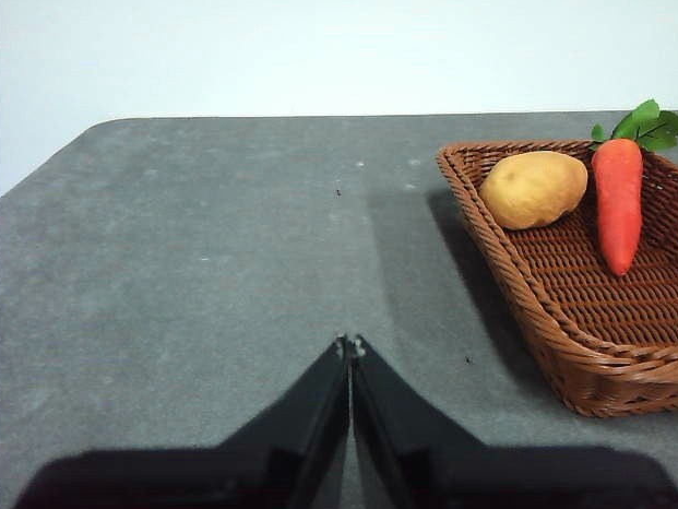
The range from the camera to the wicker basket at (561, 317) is 25 centimeters.
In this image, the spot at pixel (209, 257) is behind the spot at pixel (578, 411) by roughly 14 centimeters.
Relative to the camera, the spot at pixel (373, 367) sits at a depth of 11 centimeters.
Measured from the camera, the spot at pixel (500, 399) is 28 centimeters away.
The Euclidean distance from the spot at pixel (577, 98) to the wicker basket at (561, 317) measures 62 centimeters.
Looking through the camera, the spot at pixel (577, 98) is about 74 centimeters away.
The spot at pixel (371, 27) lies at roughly 68 centimeters from the camera.
